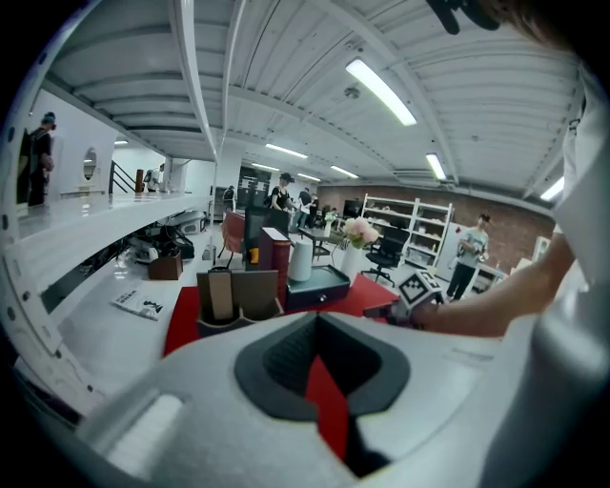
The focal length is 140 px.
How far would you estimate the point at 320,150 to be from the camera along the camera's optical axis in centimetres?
394.9

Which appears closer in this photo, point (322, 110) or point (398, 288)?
point (398, 288)

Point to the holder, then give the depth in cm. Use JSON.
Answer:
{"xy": [239, 298], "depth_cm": 25.9}

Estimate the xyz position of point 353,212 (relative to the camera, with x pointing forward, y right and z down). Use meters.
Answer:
(5.247, 1.533, -1.105)

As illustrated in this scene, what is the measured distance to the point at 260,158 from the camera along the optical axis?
15.146 ft

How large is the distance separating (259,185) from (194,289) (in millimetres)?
5098

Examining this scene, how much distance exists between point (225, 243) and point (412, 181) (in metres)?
5.076

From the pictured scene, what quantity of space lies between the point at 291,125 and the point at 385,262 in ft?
11.532

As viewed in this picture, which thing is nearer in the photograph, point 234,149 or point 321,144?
point 321,144

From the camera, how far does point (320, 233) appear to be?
7.808ft

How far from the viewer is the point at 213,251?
1815 mm

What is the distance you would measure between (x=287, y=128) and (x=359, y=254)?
3715 millimetres

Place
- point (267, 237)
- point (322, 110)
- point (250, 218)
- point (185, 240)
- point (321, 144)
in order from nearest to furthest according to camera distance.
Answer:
point (267, 237)
point (185, 240)
point (250, 218)
point (322, 110)
point (321, 144)

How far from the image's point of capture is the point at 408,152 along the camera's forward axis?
271.0cm

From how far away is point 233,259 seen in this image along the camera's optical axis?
7.245ft

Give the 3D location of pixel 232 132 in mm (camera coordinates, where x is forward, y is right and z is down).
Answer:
(3135, -2238, -3028)

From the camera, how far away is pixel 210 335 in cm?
19.6

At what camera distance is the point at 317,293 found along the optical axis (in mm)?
434
